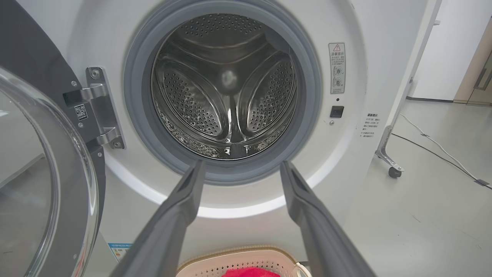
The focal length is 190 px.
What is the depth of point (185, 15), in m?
0.220
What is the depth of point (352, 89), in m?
0.289
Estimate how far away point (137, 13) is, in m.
0.223
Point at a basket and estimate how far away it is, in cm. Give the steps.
Position in the image: (269, 258)
Endpoints: (186, 261), (296, 261)
Span in the image = 296 - 186 = 110 px
Physical span ~ 22.4 cm
Depth = focal length * physical span / span in the image = 190 * 22.4 / 110 = 38.7 cm
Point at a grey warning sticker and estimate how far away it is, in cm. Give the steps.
Position in the image: (337, 47)
Endpoints: (336, 43), (338, 93)
Span in the image = sqrt((338 - 336)**2 + (93 - 43)**2) = 50 px
Physical span ~ 7.2 cm
Depth = focal length * physical span / span in the image = 190 * 7.2 / 50 = 27.4 cm
